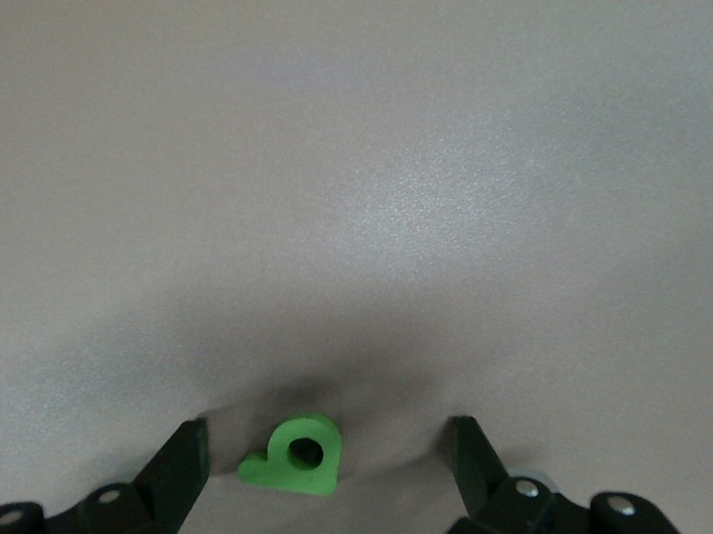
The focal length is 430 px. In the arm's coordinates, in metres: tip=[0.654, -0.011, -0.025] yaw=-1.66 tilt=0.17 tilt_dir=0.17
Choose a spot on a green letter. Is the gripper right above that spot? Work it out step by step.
Green letter: pixel (296, 454)
Going straight down, the gripper lands at: (330, 425)
Error right in the picture ≈ -0.011 m
Error up in the picture ≈ -0.005 m
Picture right, in the arm's axes = (cos(yaw), sin(yaw)) = (cos(-1.66), sin(-1.66)) = (-0.089, -0.996)
Picture up, in the arm's axes = (-sin(yaw), cos(yaw)) = (0.996, -0.089)
Move = error right × picture right + error up × picture up = -0.011 × (-0.089, -0.996) + (-0.005) × (0.996, -0.089) = (-0.004, 0.011) m
Goal = tip + move = (0.654, -0.011) + (-0.004, 0.011) = (0.650, 0.000) m
Distance to move = √((-0.004)² + 0.011²) = 0.012 m
Lined up (within 0.02 m)? 0.012 < 0.02, so yes
